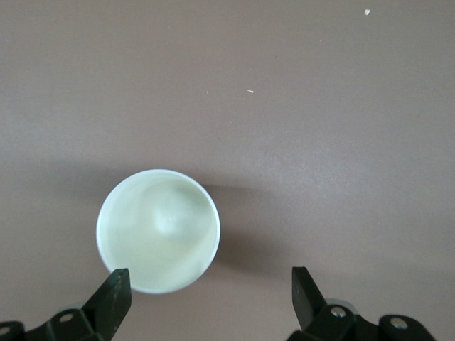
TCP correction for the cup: 51 millimetres left; 6 millimetres up
